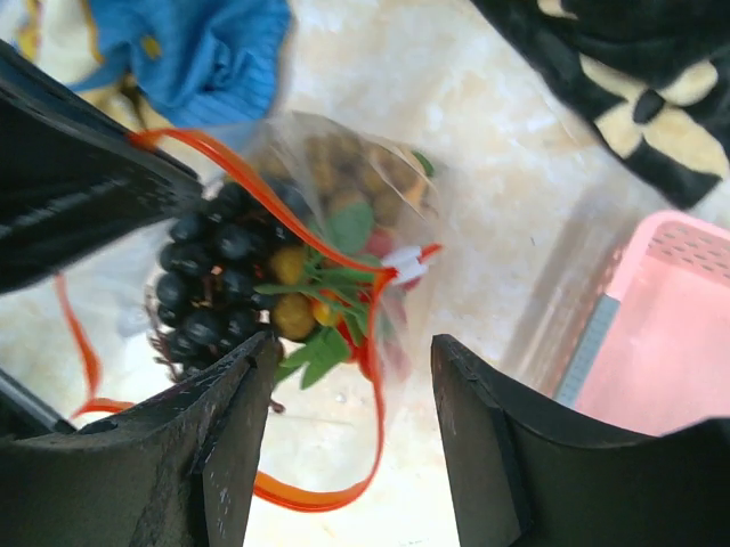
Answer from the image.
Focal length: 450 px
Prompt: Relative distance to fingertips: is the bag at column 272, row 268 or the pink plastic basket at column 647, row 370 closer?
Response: bag

